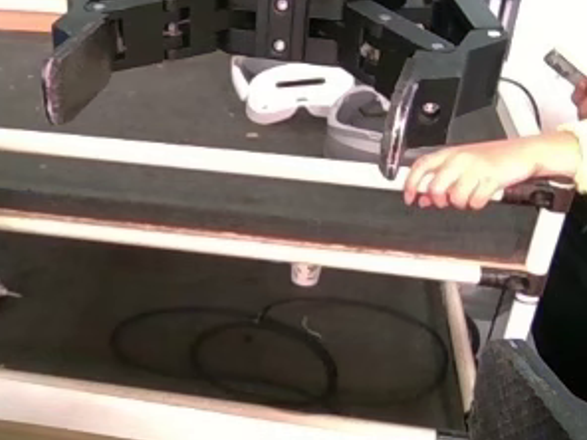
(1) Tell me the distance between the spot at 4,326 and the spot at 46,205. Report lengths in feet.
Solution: 1.7
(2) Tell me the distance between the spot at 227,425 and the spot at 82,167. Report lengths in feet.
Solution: 1.7
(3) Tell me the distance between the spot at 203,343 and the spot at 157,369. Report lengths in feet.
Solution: 0.4
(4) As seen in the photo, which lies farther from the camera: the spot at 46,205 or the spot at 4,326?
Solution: spot at 4,326
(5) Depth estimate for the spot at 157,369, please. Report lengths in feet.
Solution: 4.7
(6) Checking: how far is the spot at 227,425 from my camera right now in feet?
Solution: 2.4
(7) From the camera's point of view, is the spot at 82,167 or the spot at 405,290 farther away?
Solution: spot at 405,290
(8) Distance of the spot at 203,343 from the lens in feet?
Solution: 5.0
